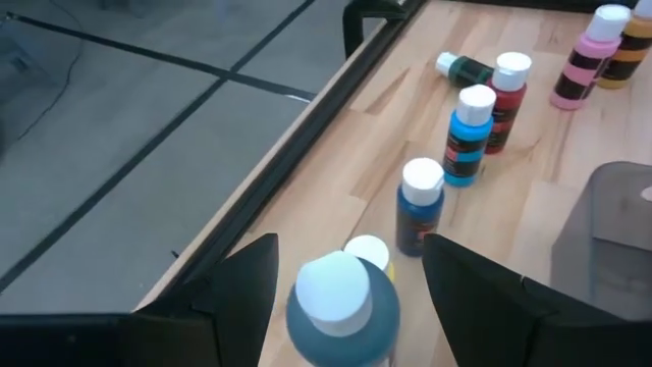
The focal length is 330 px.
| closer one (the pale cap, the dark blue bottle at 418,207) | the pale cap |
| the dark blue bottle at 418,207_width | 0.031 m |
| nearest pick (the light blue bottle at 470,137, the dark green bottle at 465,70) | the light blue bottle |
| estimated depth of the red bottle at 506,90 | 0.283 m |
